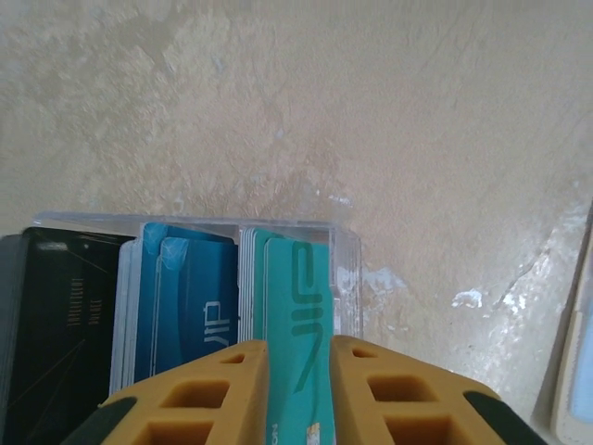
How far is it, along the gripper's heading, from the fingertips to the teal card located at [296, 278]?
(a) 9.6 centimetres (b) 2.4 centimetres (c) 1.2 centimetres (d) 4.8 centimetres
(d)
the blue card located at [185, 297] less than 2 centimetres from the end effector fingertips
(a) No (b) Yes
(a)
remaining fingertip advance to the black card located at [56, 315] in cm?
1.5 centimetres
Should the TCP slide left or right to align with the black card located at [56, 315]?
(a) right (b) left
(b)
